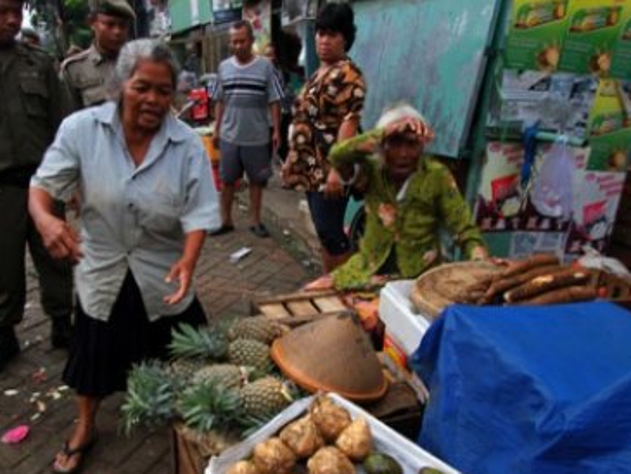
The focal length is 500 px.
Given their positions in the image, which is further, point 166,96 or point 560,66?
point 560,66

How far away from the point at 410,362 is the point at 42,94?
113 inches

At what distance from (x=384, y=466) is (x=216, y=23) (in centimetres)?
1647

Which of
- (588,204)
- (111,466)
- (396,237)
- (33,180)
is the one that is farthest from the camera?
(588,204)

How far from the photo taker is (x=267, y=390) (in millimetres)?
2015

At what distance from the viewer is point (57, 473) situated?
2.54m

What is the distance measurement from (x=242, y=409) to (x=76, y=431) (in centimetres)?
126

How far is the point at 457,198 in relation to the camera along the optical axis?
10.0ft

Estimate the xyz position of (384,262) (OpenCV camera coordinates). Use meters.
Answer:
(0.44, 0.16, 3.29)

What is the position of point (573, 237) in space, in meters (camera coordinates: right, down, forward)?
(1.97, 0.00, 4.01)

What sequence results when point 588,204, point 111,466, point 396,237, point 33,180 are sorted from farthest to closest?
point 588,204
point 396,237
point 111,466
point 33,180

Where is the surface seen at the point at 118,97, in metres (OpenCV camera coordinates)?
(-0.90, -0.63, 2.19)

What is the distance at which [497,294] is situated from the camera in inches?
85.1

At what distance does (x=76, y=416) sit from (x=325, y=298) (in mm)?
1696

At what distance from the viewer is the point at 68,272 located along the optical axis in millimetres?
3536

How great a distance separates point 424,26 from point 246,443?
3.61 metres

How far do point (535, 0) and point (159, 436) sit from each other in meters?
3.60

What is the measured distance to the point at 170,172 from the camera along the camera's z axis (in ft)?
7.36

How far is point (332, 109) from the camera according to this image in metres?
3.80

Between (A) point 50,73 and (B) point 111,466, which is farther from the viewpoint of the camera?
(A) point 50,73

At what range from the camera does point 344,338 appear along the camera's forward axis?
2.18 metres

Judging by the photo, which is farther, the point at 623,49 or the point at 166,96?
the point at 623,49

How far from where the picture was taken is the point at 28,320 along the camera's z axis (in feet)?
13.3
